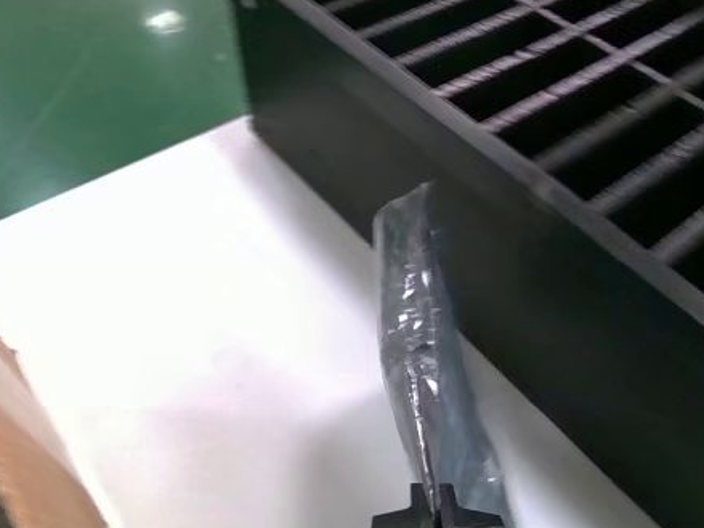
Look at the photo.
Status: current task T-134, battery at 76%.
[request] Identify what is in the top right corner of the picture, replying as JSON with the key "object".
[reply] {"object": "metal wire grille"}
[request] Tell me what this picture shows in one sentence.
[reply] A gripper is at a crumpled clear plastic bag above a white surface, next to a black-sided structure with a metal grille on top and a green floor beyond.
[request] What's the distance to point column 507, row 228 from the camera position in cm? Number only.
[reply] 31.5
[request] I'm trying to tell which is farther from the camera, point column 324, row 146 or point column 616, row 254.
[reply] point column 324, row 146
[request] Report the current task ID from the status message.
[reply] The current task ID is T-134.
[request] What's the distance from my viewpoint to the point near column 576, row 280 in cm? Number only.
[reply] 29.1
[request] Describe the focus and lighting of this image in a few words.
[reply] Slightly blurry, with an overexposed white surface.
